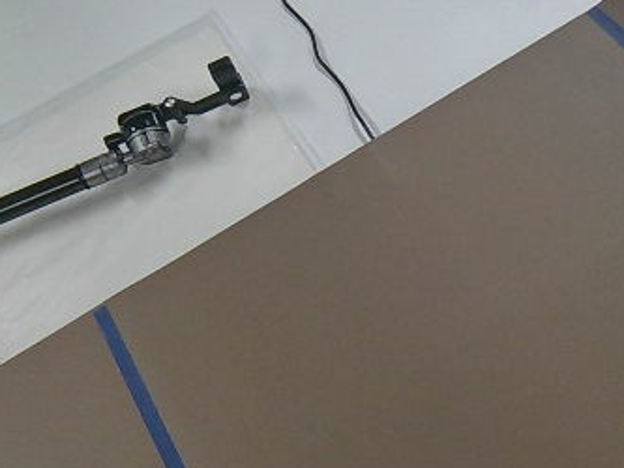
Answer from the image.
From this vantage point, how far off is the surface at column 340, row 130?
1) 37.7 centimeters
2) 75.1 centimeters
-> 2) 75.1 centimeters
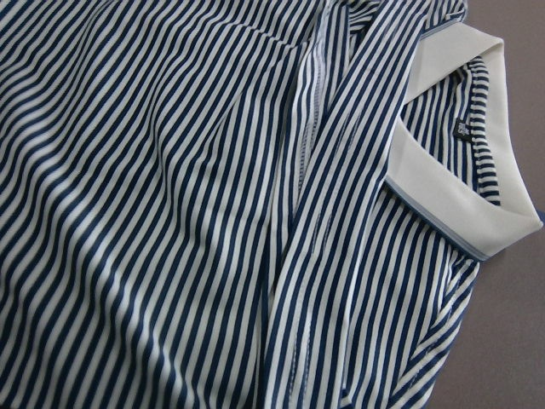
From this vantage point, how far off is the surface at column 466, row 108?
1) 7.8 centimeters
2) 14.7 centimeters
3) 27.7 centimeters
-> 3) 27.7 centimeters
